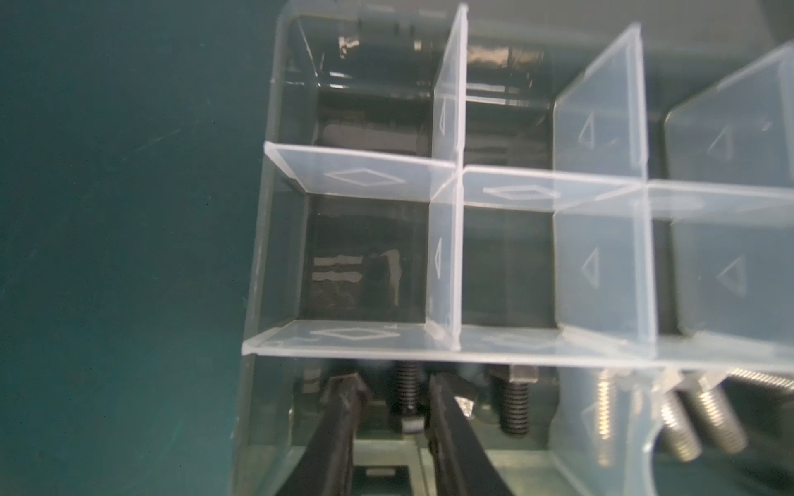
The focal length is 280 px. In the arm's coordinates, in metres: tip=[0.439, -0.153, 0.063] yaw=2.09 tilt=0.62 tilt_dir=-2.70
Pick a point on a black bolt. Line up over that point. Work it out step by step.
Black bolt: at (406, 387)
Going straight down, the gripper lands at: (384, 359)
Offset right in the image ~ 0.010 m
Offset up in the image ~ -0.010 m
Image right, in the arm's axes = (cos(yaw), sin(yaw)) = (cos(2.09), sin(2.09)) = (-0.496, 0.868)
Image up, in the arm's axes = (-sin(yaw), cos(yaw)) = (-0.868, -0.496)
Move = offset right * image right + offset up * image up = 0.010 * (-0.496, 0.868) + (-0.010) * (-0.868, -0.496) = (0.004, 0.014) m
Target = tip + move = (0.439, -0.153) + (0.004, 0.014) = (0.443, -0.139) m
Length of the move = sqrt(0.004**2 + 0.014**2) = 0.015 m
Lined up already (within 0.02 m)? 0.015 < 0.02, so yes
